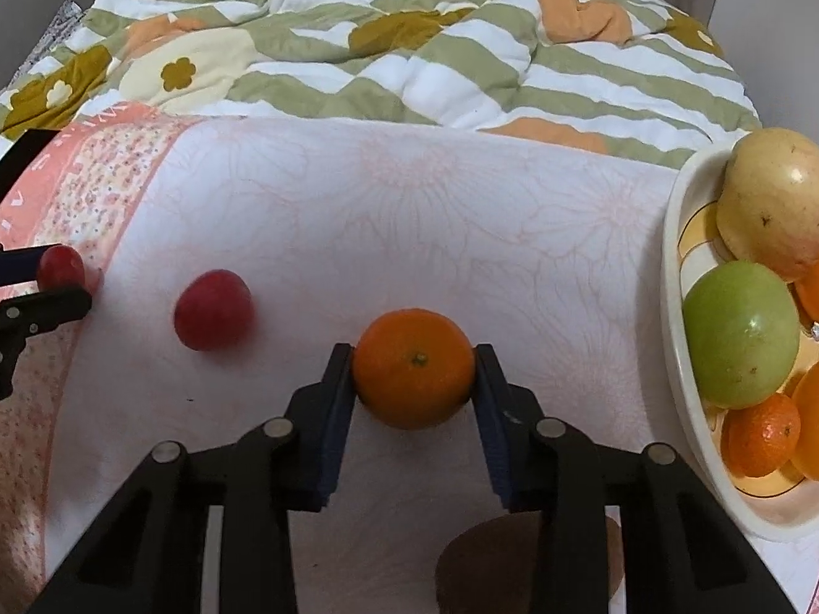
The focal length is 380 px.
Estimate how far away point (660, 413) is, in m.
0.121
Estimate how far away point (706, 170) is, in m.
0.138
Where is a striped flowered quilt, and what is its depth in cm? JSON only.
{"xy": [379, 22], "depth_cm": 51.9}
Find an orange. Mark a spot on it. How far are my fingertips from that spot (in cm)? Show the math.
Where the fingertips would meet: at (413, 367), depth ≈ 12.9 cm
Orange: at (414, 360), depth ≈ 9.9 cm
Ahead = object depth - fingertip depth = 9.9 - 12.9 = -3.0 cm
Right of the fingertips ≈ 0.0 cm
Down from the fingertips ≈ -1.0 cm
Total distance = √(ahead² + right² + down²) = √((-3.0)² + 0.0² + (-1.0)²) = 3.2 cm
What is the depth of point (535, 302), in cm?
14.5
